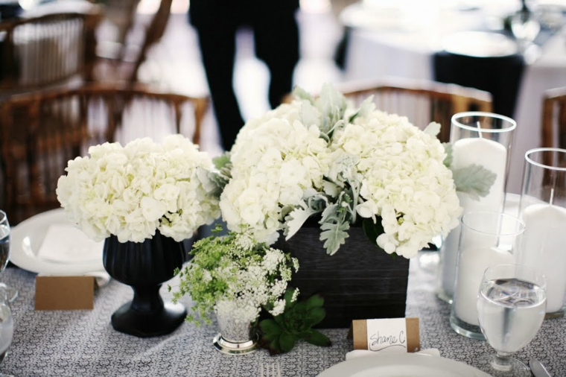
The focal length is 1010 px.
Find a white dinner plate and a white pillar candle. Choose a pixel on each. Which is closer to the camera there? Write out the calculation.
White dinner plate: at (33, 244), depth ≈ 161.9 cm
White pillar candle: at (485, 203), depth ≈ 146.3 cm
Depths: 146.3 < 161.9
Answer: white pillar candle
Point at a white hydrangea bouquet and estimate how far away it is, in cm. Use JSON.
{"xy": [339, 176], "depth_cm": 131.1}
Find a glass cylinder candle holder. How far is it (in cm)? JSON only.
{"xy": [468, 153], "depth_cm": 145.4}
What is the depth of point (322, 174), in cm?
131.8
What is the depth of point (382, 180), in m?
1.285
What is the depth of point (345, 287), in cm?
140.8
